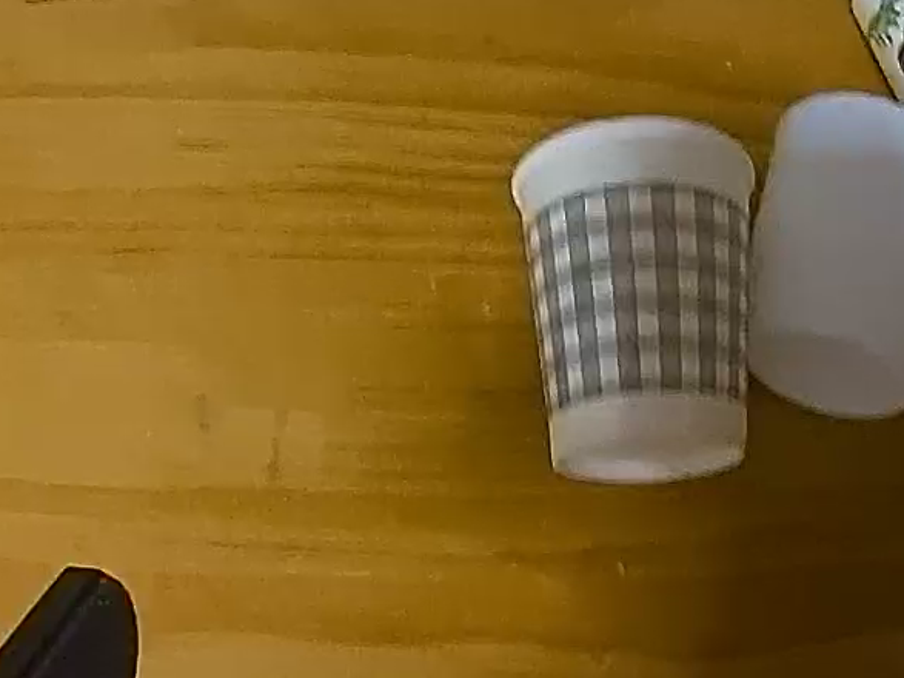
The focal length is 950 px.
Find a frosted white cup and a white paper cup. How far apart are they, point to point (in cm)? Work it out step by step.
Frosted white cup: pixel (857, 210), depth ≈ 26.7 cm
White paper cup: pixel (635, 210), depth ≈ 24.2 cm
Offset across the image ≈ 7.0 cm
Depth offset = 26.7 − 24.2 = 2.5 cm
Distance = √(offset across the image² + depth offset²) = √(7.0² + 2.5²) = 7.4 cm
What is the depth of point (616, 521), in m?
0.266
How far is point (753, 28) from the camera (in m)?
0.378
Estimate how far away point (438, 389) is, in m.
0.279
